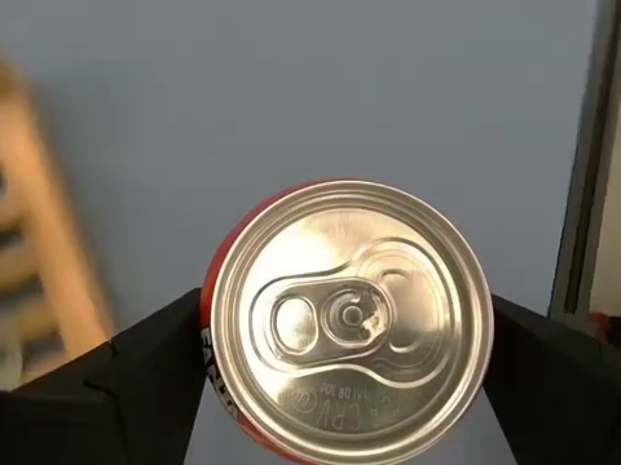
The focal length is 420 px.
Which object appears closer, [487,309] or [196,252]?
[487,309]

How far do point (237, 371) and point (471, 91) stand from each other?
0.211 m

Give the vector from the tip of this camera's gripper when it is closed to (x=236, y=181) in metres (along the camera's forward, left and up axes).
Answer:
(0.096, 0.044, 0.045)

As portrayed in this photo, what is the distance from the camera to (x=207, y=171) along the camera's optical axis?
205 millimetres

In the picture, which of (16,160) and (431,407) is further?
(16,160)

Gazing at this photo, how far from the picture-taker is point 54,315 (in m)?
0.167

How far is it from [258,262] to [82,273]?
11.6cm

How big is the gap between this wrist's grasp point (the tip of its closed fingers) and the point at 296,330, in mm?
28

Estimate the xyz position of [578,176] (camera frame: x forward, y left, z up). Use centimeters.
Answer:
(22.8, -14.5, 3.0)

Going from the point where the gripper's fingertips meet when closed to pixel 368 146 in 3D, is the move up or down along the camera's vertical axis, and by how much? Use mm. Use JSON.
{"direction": "up", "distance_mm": 65}

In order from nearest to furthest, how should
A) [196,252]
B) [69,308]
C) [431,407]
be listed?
[431,407], [69,308], [196,252]

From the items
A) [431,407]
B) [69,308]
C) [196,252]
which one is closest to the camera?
[431,407]

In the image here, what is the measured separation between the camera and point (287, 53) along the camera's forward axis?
0.736 feet

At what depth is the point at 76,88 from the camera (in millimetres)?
207

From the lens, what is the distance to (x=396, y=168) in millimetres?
217

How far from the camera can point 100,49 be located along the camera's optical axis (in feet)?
0.700

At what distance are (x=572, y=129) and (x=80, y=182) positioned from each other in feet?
0.850

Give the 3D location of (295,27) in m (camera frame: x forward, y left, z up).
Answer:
(0.228, 0.008, 0.112)

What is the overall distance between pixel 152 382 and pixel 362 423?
0.131ft

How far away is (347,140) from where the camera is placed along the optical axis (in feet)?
0.712

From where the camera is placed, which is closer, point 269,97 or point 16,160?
point 16,160

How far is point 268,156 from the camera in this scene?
21.0 cm

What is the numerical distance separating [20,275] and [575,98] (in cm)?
29.5

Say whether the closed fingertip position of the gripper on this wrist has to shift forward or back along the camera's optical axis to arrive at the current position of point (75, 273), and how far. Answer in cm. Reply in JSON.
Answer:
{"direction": "forward", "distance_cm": 5.5}

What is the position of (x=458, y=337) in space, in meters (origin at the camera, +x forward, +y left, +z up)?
(0.084, -0.030, -0.021)

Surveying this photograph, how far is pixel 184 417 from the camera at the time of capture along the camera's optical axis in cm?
8.3

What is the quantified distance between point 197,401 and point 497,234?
177 millimetres
